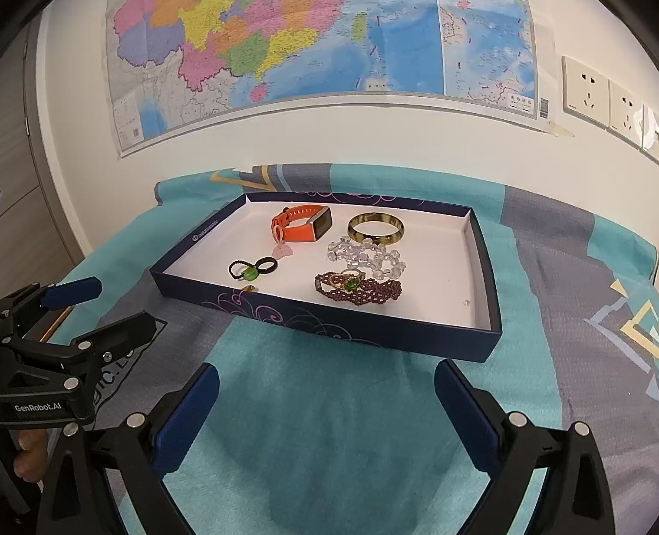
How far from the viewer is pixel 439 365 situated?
0.344 ft

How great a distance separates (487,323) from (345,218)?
20.4 centimetres

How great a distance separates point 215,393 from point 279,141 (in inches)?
15.63

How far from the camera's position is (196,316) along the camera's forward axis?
0.208 m

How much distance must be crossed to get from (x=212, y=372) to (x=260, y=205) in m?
0.291

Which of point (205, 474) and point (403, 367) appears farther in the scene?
point (403, 367)

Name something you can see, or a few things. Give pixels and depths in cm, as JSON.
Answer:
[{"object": "shallow box", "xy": [482, 260], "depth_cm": 20.2}, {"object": "cloth", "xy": [324, 425], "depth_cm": 12.9}]

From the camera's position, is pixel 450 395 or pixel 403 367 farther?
pixel 403 367

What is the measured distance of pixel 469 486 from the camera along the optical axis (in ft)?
0.284

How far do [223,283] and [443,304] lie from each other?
0.195 metres

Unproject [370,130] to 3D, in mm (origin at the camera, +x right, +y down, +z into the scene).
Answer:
(58, -196, 341)

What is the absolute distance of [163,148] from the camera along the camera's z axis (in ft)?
1.553

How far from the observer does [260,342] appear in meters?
0.181

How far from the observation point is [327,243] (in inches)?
10.88

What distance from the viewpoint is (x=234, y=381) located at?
0.509 feet

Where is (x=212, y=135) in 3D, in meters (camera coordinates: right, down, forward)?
(-0.216, -0.253, 0.423)

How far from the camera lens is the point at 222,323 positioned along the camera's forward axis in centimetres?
19.9

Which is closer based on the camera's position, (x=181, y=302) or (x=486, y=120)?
(x=181, y=302)
